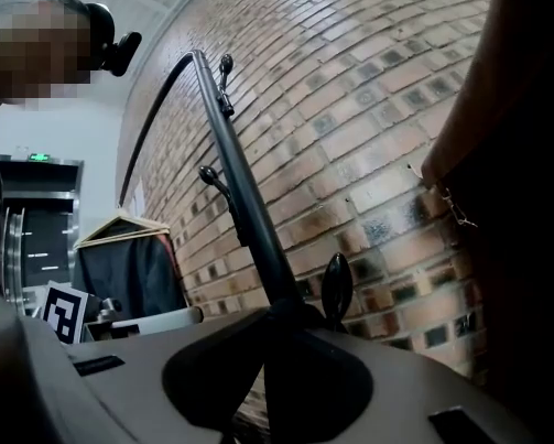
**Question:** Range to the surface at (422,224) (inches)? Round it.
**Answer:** 9 inches

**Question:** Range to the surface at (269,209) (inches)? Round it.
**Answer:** 16 inches

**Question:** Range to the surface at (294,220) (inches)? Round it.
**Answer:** 15 inches

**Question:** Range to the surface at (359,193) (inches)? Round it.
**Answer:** 12 inches

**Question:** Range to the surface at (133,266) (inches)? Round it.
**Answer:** 22 inches

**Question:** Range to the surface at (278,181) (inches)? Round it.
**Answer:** 16 inches

